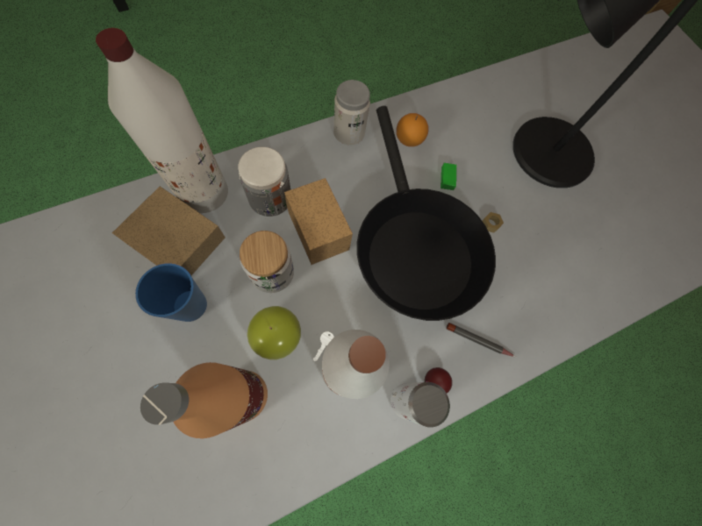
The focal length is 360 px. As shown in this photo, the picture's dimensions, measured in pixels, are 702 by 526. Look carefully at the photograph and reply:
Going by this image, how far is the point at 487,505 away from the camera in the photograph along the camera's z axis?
1.13 metres

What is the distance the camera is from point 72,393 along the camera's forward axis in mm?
543

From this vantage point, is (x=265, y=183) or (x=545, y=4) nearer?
(x=265, y=183)

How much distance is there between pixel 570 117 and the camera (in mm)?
793

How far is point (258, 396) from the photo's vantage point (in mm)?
480

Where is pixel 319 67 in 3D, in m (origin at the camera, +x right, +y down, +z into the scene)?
(-0.143, -0.897, 1.663)

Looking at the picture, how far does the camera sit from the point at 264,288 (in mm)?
585

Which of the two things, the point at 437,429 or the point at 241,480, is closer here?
the point at 241,480

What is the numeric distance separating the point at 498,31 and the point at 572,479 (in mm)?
1986

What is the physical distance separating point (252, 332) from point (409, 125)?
1.539 feet

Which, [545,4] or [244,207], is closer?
[244,207]

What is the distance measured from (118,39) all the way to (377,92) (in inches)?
56.04

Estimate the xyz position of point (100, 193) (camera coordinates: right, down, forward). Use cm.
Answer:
(-45.2, -12.6, 65.2)

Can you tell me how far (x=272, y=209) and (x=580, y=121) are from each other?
580 mm

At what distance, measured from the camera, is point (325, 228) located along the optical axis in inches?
22.87

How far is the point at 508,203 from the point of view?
2.325 feet

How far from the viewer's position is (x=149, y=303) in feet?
1.70
